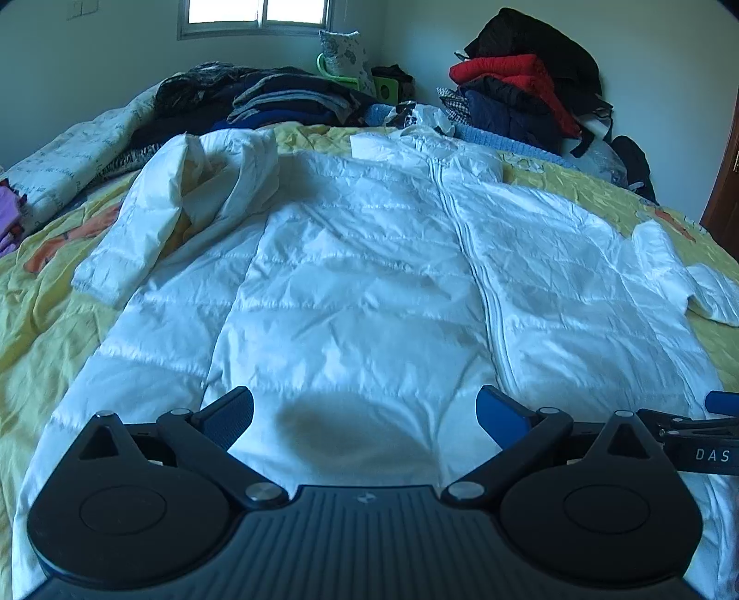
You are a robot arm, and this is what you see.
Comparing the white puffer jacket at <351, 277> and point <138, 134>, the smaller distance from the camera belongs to the white puffer jacket at <351, 277>.
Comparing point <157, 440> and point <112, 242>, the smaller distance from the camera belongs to point <157, 440>.
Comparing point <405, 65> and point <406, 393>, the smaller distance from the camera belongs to point <406, 393>.
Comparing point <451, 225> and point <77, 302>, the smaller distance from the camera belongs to point <77, 302>.
